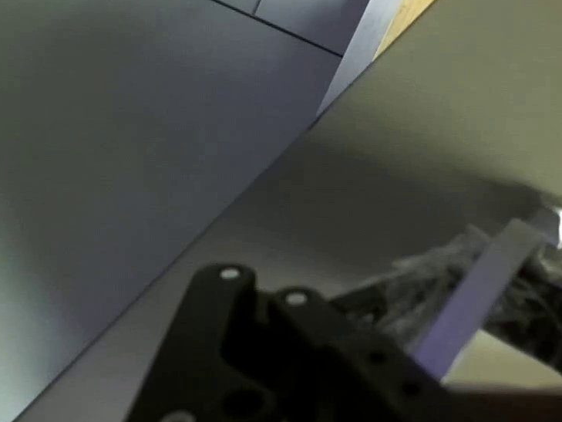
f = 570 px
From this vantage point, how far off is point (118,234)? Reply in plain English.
The distance from the camera to point (118,234) is 56.9 centimetres.
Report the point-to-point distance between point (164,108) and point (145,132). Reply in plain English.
distance from point (164,108) to point (145,132) is roughly 3.1 centimetres
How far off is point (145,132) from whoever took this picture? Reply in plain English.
The distance between the lens and point (145,132) is 56.3 centimetres.
